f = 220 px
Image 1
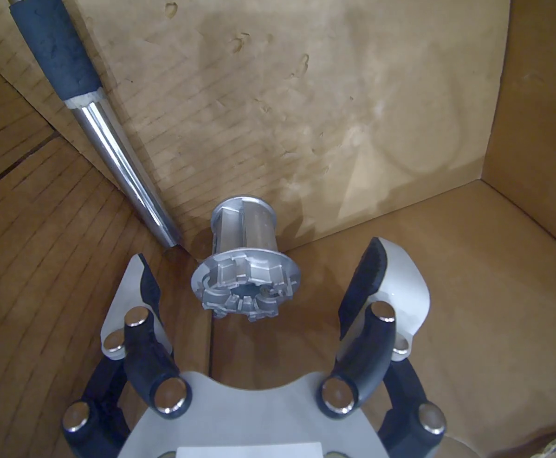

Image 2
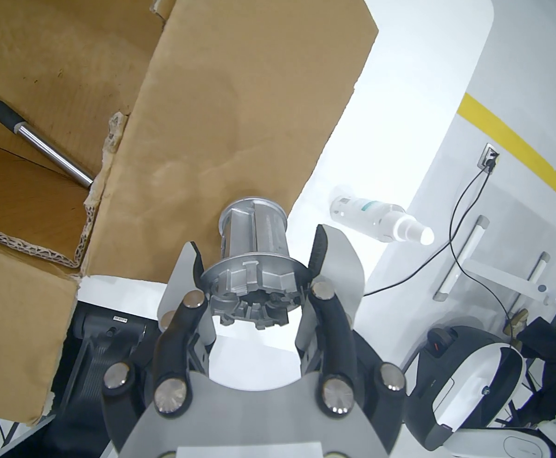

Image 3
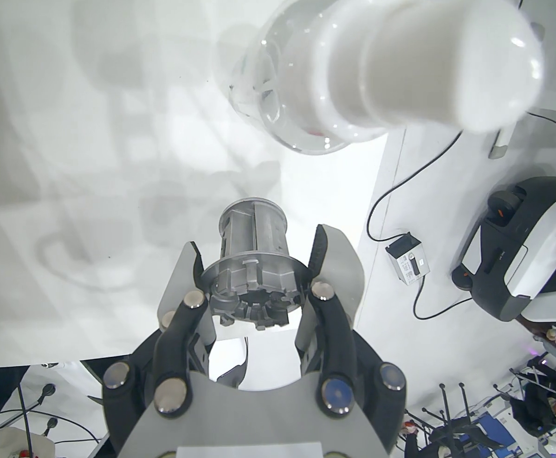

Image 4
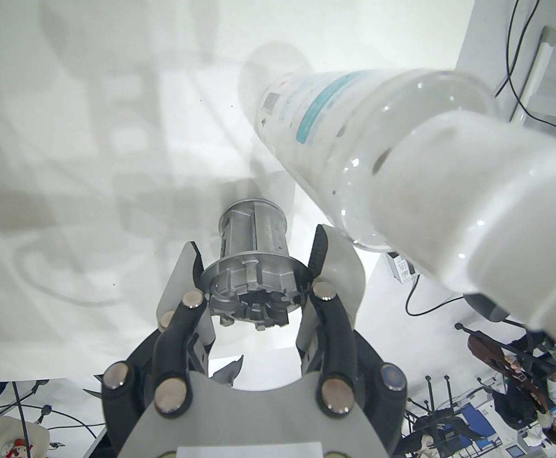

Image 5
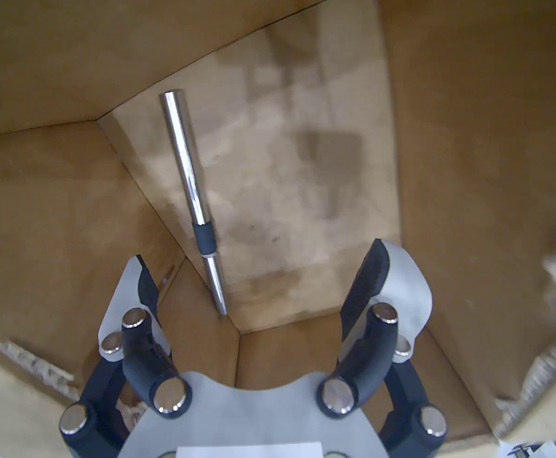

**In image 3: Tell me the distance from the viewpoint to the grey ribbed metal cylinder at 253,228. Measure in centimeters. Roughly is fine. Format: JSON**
{"result_cm": 12}

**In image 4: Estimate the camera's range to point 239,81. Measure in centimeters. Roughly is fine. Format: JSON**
{"result_cm": 11}

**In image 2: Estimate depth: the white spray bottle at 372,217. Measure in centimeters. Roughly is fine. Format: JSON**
{"result_cm": 24}

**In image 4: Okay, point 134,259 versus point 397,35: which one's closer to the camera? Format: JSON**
{"result": "point 397,35"}

